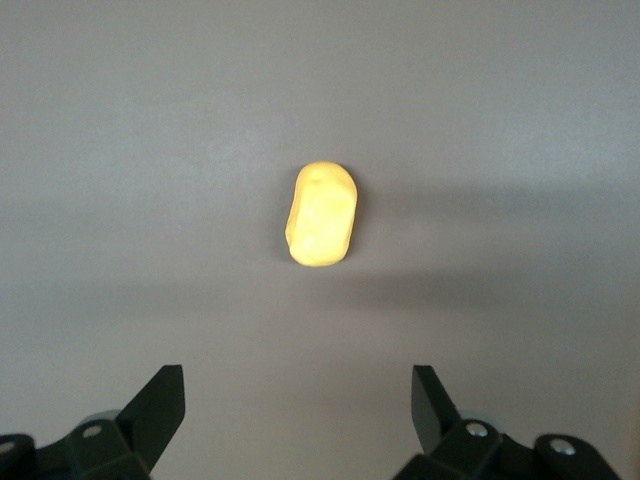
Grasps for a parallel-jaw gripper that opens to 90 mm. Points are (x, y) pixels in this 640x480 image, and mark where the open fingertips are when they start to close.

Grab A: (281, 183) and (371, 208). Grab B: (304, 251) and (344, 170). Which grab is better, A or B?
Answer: A

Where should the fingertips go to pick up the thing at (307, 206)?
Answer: [[281, 205], [364, 222]]

